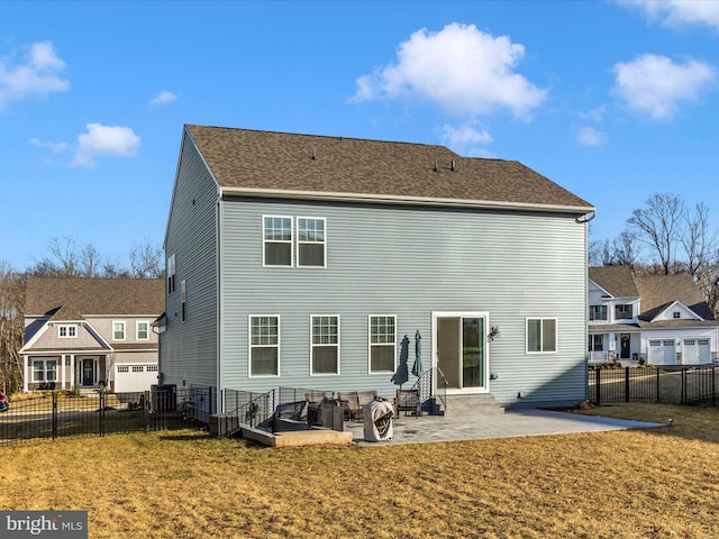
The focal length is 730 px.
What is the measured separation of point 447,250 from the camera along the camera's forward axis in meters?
21.5

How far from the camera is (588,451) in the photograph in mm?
14086

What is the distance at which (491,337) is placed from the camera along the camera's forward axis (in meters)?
21.7

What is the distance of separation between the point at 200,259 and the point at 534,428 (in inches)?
411

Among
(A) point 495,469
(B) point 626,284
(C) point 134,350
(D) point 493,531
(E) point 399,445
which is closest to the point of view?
(D) point 493,531

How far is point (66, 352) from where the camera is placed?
4366 cm

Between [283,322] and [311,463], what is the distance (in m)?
6.81

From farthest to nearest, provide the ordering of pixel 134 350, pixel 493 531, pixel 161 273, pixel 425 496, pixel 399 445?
1. pixel 161 273
2. pixel 134 350
3. pixel 399 445
4. pixel 425 496
5. pixel 493 531

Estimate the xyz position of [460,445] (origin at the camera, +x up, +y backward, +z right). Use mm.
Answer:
(-3603, -15055, 2060)

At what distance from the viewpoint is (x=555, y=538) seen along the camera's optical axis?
8.30 m

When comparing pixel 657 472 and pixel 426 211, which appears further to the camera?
pixel 426 211

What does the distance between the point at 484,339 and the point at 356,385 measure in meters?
4.24

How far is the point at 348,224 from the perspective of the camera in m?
20.4

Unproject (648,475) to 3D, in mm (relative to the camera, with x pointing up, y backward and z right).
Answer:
(-3339, -11898, 4685)

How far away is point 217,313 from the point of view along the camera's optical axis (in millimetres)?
18984

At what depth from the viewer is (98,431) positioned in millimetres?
19594

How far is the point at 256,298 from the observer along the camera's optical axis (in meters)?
19.3

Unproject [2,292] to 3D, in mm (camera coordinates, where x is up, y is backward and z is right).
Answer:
(-1845, -58844, -28570)

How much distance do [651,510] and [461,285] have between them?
12.3m

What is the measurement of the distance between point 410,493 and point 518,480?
195 cm

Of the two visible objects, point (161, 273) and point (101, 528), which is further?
point (161, 273)

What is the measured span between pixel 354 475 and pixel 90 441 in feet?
25.9

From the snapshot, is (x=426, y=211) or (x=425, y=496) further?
(x=426, y=211)
